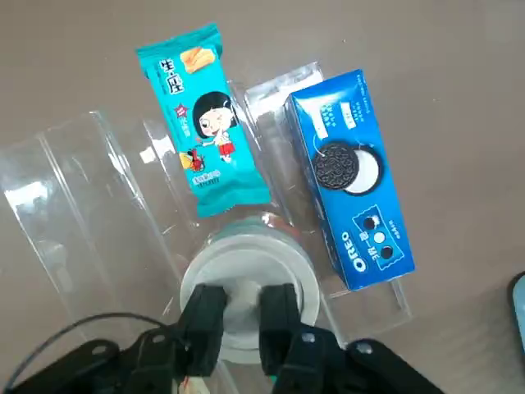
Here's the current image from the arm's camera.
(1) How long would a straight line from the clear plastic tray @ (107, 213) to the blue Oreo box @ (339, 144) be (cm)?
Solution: 25
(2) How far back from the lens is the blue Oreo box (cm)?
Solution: 26
